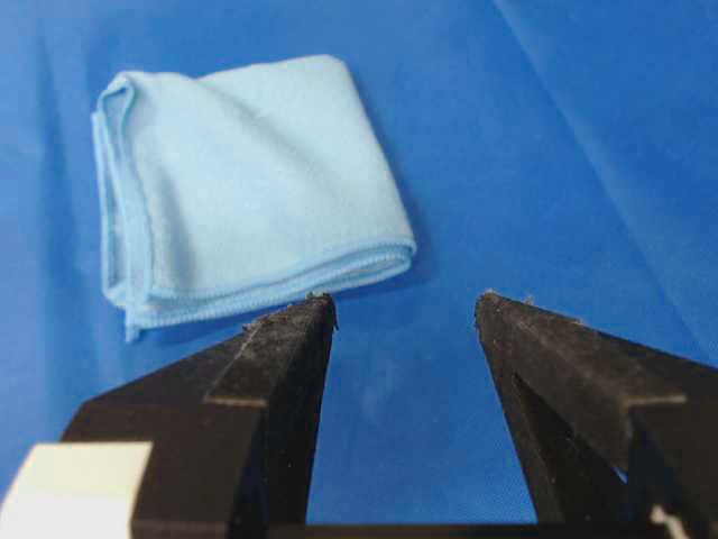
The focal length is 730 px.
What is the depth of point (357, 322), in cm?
35.0
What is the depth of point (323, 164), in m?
0.38
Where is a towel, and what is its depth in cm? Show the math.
Pixel: (250, 197)
Endpoints: (101, 211), (379, 146)
Size in the image = sqrt((379 - 101)**2 + (211 - 146)**2) = 285 px
Real size ~ 14.8 cm
Distance from the camera = focal length * real size / size in the image = 730 * 14.8 / 285 = 37.9 cm
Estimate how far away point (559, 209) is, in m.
0.38
